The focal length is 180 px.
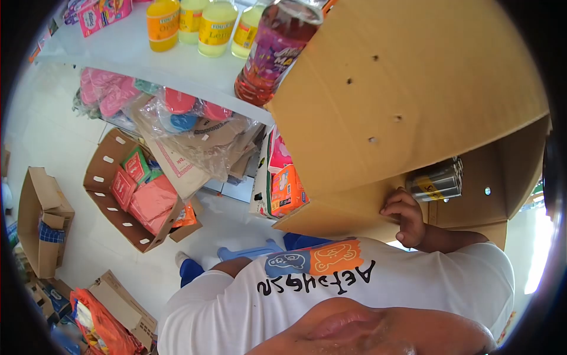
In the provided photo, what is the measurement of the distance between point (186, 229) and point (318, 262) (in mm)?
671

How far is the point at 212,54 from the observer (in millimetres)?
222

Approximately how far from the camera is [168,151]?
0.449 meters

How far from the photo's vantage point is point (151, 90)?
15.87 inches

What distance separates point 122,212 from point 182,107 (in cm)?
55.4

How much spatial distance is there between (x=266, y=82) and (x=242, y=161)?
0.376 metres

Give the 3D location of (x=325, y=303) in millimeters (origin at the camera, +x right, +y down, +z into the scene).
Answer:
(30, 86, 98)

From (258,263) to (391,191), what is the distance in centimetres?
27.8

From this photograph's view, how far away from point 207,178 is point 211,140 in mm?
109

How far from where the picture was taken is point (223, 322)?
140 millimetres

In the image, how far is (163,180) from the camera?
1.959ft

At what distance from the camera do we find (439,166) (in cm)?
29.4

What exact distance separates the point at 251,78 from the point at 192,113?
0.260 meters

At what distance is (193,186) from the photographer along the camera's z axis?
0.474 m

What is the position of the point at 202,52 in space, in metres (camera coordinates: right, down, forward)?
(-0.123, -0.195, 0.217)

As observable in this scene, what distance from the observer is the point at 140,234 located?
1.720 ft

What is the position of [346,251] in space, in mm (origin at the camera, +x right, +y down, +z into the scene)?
(102, 116, 251)

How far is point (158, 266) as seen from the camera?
93.0cm
